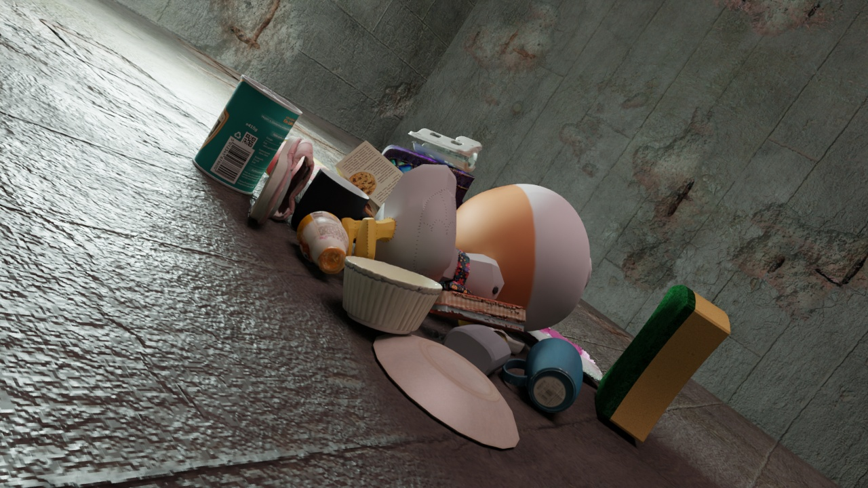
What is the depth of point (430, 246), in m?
0.84
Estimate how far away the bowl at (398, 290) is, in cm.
70.9
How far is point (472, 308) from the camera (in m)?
0.86
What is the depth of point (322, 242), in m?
0.77
